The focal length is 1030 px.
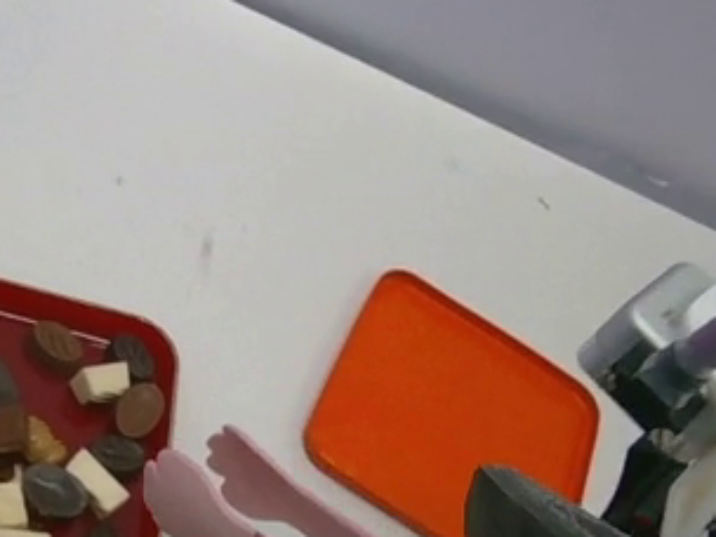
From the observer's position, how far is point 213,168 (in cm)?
72.7

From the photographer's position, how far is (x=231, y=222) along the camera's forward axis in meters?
0.704

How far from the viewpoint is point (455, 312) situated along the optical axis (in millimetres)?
748

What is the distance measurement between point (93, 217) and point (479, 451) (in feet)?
0.968

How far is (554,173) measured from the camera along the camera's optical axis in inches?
36.12

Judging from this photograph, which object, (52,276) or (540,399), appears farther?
(540,399)

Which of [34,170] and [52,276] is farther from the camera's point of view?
[34,170]

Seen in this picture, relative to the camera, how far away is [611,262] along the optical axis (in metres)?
0.889

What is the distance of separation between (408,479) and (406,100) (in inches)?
14.25

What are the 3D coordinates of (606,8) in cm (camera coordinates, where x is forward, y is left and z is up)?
(85.7, -18.9, 20.1)

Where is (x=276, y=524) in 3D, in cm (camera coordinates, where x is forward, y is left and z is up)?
(38.7, 3.2, -9.9)

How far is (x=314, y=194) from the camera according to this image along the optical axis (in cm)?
76.0

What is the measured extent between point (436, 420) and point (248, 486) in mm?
326

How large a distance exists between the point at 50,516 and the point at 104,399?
79 mm

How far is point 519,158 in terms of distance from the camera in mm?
906

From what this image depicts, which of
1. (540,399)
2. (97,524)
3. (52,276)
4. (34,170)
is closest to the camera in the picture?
(97,524)

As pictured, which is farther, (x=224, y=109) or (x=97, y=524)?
(x=224, y=109)

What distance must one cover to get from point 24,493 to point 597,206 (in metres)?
0.583

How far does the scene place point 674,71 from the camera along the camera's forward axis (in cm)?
89.8

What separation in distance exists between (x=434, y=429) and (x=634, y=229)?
336 millimetres

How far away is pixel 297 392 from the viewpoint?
0.643 meters

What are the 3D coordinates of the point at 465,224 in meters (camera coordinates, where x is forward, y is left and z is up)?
(0.820, -0.079, 0.032)

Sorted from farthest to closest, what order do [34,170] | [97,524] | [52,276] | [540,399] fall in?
1. [540,399]
2. [34,170]
3. [52,276]
4. [97,524]
